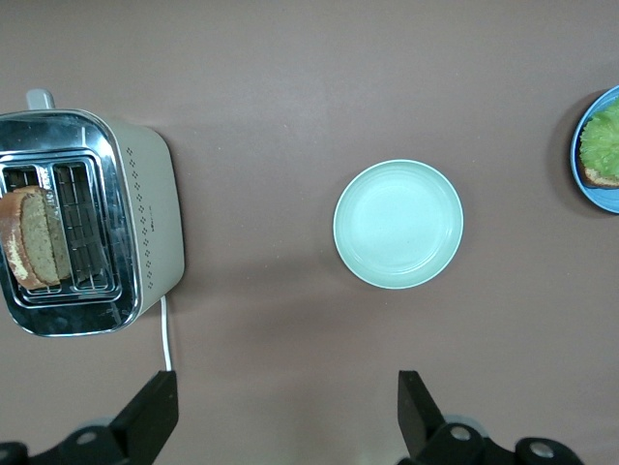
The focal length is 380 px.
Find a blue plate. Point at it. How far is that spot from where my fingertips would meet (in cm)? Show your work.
Where the fingertips would meet: at (289, 378), depth ≈ 16.4 cm
Blue plate: at (398, 220), depth ≈ 58.7 cm
Ahead = object depth - fingertip depth = 58.7 - 16.4 = 42.3 cm
Right of the fingertips ≈ 14.5 cm
Down from the fingertips ≈ -8.8 cm
Total distance = sqrt(ahead^2 + right^2 + down^2) = sqrt(42.3^2 + 14.5^2 + (-8.8)^2) = 45.6 cm
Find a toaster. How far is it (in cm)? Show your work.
Location: (103, 171)
Opposite edges: (91, 113), (91, 333)
Size in the image = 333 - 113 = 220 px
True size ≈ 24.2 cm
Distance = focal length * true size / size in the image = 380 * 24.2 / 220 = 41.8 cm
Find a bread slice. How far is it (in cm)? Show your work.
Location: (31, 228)
Opposite edges: (20, 188), (43, 287)
Size in the image = sqrt((43 - 20)^2 + (287 - 188)^2) = 102 px
True size ≈ 10.2 cm
Distance = focal length * true size / size in the image = 380 * 10.2 / 102 = 38.0 cm
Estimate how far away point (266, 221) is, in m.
0.59
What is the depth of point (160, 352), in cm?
62.1
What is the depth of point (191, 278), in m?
0.60
